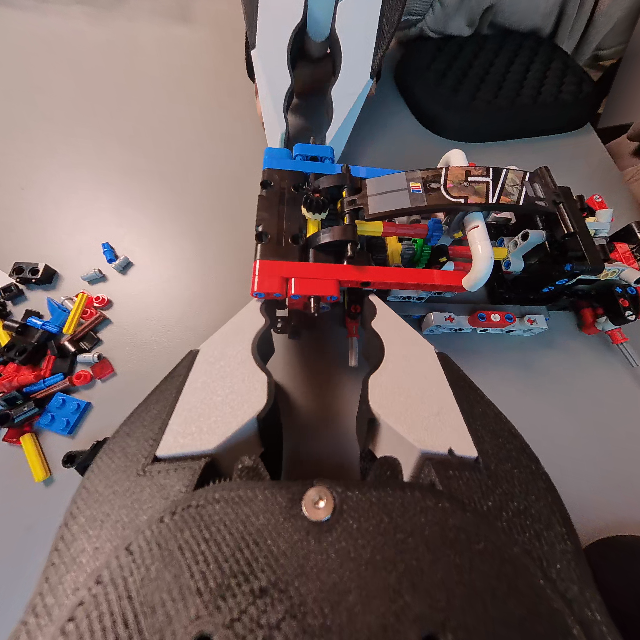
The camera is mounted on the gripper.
[INFO] the spot at (432, 303) range from camera (metres): 0.163
[INFO] the spot at (91, 407) distance from lens (metres): 0.136
[INFO] the spot at (325, 2) z-depth (metres): 0.157
